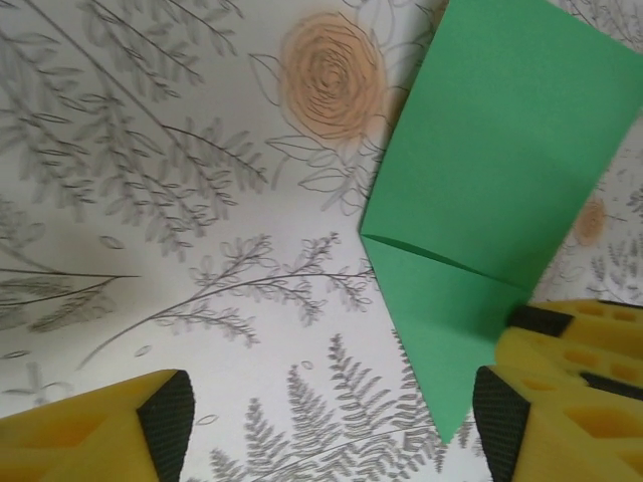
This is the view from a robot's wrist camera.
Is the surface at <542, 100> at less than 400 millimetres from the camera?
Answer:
Yep
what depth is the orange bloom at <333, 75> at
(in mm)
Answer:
128 millimetres
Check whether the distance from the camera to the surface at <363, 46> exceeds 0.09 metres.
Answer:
Yep
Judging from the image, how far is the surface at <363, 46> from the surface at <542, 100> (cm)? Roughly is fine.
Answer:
7 centimetres
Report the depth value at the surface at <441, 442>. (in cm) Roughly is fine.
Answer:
20 centimetres
